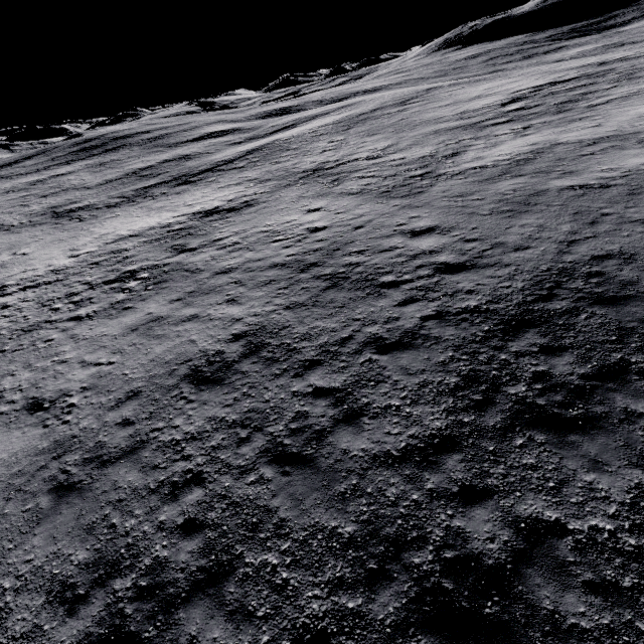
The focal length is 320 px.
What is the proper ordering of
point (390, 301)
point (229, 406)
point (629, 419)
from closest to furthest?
point (629, 419) → point (229, 406) → point (390, 301)

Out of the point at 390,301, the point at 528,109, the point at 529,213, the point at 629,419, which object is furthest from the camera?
the point at 528,109

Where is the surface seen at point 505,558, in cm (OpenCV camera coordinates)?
(308, 398, 541)

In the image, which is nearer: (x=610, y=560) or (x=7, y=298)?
(x=610, y=560)

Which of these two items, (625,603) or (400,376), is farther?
(400,376)

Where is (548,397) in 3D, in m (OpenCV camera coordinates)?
(5.01, 1.68, 7.11)

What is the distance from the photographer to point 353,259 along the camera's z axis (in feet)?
44.1

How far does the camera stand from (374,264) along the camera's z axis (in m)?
12.7

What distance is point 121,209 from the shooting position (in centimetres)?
3394

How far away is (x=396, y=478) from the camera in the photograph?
21.9 ft

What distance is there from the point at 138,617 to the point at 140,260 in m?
18.8

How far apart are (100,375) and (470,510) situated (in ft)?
39.5

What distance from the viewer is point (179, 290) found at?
15.3 meters

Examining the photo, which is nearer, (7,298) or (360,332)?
(360,332)

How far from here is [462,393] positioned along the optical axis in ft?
25.2

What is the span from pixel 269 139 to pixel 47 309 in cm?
3979

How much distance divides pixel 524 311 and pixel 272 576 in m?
8.79

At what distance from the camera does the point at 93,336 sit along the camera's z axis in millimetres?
13711

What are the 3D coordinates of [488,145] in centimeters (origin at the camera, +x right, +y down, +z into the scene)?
(1005, -1066, 1944)

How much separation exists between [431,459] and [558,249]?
835 centimetres

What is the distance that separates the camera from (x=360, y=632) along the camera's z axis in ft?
17.0

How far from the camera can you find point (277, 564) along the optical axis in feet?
20.0

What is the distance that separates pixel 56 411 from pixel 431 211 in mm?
16290
